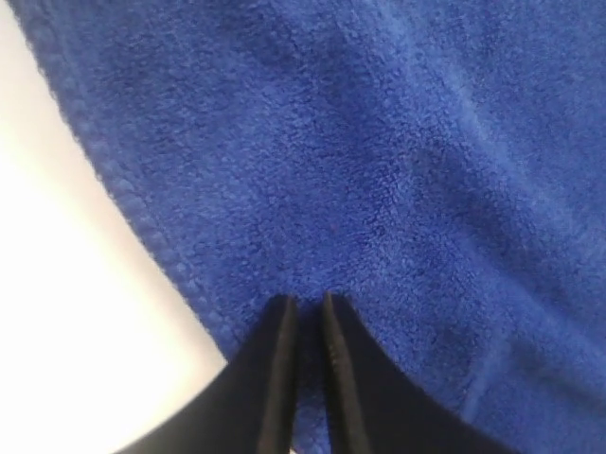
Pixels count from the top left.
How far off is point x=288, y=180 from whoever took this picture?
0.114 m
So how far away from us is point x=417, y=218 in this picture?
0.124 m
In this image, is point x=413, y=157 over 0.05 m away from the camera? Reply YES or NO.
YES
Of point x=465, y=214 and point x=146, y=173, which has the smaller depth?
point x=146, y=173
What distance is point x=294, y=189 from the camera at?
0.115 m
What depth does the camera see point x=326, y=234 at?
0.117 m
